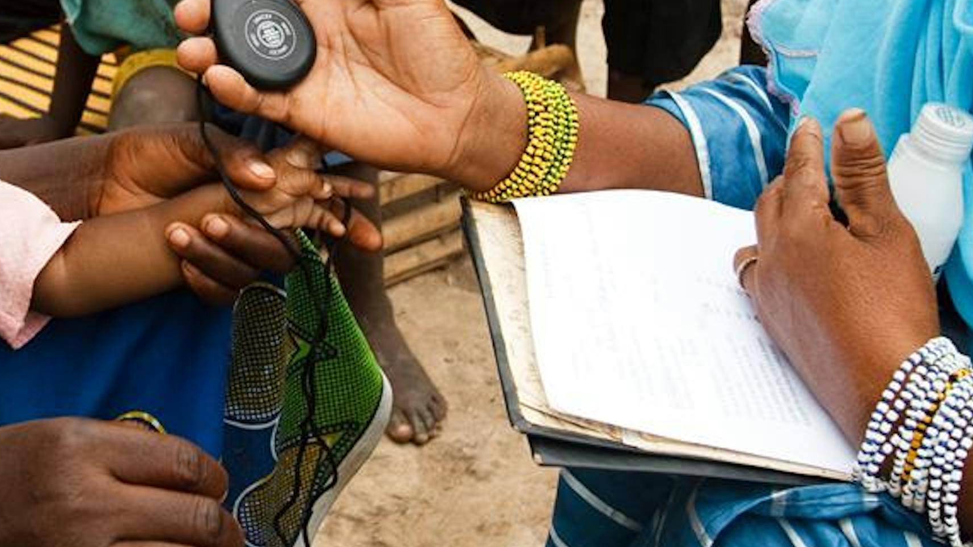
sensor-to-beaded bracelet seen at [946, 446] distance: 88 centimetres
the white plastic bottle seen at [935, 177] width: 3 centimetres
estimated 3D distance, the white plastic bottle seen at [935, 177] to the beaded bracelet seen at [946, 446]: 14 centimetres
